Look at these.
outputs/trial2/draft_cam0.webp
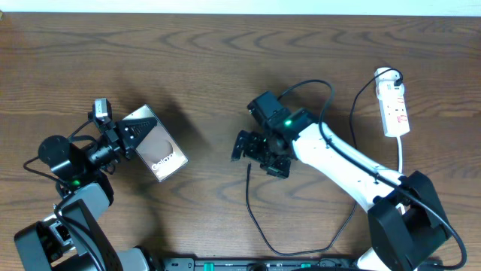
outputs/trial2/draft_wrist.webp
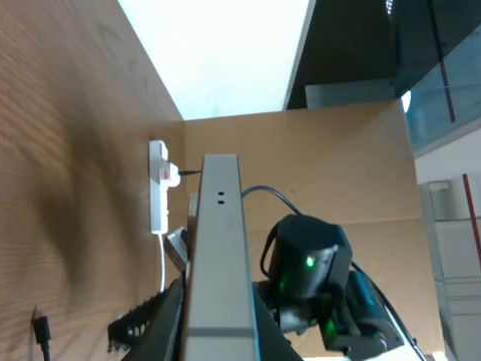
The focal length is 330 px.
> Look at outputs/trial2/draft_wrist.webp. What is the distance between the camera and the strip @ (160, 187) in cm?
70.6
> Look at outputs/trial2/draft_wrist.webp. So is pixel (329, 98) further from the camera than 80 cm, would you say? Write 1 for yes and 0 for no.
1
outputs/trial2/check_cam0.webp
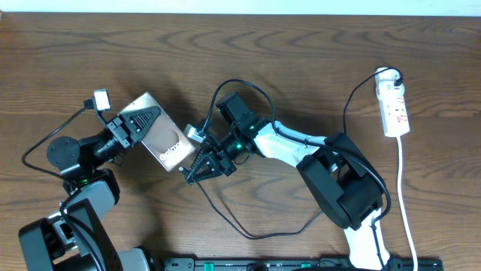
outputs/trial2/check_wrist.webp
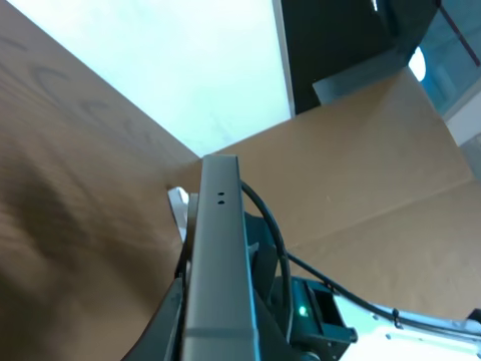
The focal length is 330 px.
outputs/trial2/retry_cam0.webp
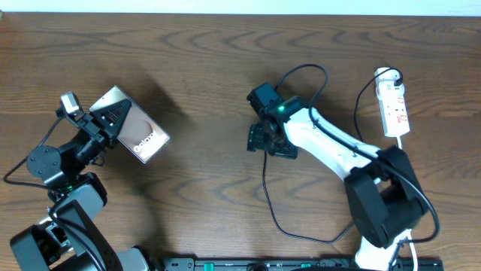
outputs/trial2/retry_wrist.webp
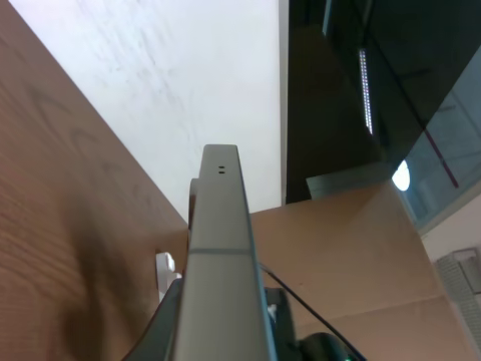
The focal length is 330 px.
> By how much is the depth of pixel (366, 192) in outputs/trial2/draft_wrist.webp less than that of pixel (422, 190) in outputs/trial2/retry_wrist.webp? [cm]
178.9
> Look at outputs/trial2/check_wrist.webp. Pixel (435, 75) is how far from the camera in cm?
311.0
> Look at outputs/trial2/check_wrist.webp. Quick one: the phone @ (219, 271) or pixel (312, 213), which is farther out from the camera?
pixel (312, 213)
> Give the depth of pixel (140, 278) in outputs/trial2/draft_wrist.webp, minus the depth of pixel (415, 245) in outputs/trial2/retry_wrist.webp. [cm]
-48.6
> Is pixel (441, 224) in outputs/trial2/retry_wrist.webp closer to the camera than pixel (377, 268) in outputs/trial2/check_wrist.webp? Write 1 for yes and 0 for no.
0
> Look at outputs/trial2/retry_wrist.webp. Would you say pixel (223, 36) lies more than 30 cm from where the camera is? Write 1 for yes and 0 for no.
1
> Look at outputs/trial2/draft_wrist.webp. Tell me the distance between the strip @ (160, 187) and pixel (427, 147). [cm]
205.4
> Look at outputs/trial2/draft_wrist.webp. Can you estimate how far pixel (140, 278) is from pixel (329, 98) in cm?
84.7
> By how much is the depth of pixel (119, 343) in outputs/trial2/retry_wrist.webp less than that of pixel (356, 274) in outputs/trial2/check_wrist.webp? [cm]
48.7
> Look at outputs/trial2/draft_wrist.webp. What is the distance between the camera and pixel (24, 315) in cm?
28.3
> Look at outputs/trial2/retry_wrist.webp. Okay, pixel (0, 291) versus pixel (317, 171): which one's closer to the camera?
pixel (0, 291)
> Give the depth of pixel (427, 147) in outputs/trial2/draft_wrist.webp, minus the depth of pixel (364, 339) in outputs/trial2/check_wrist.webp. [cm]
192.5
